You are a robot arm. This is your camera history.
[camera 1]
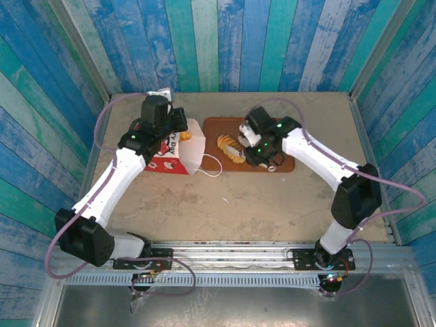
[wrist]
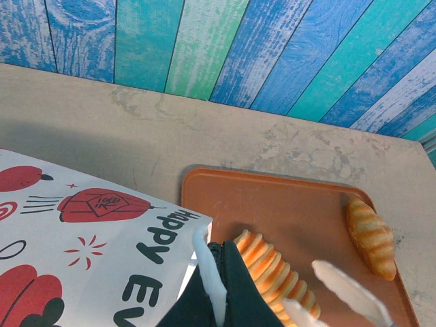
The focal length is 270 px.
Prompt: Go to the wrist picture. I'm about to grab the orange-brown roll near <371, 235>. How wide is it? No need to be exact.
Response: 6 centimetres

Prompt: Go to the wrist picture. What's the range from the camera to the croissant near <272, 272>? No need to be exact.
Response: 33 centimetres

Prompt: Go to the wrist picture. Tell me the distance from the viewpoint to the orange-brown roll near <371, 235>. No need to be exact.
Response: 44 centimetres

